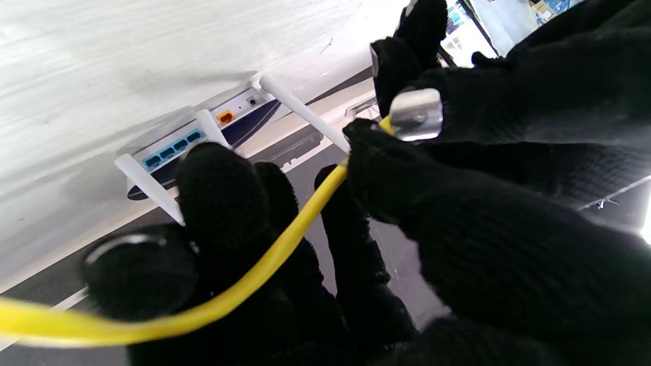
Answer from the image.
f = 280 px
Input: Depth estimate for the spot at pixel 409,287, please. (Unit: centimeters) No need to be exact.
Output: Approx. 60 cm.
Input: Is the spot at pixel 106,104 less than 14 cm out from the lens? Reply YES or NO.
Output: NO.
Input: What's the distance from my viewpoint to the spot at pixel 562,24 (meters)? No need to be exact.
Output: Approx. 0.12 m.
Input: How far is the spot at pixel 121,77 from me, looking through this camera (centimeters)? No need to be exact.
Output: Approx. 16 cm.
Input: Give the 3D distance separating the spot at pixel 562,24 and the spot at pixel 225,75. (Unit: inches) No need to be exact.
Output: Approx. 9 in.
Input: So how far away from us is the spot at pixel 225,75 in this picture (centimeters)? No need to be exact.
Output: Approx. 24 cm.
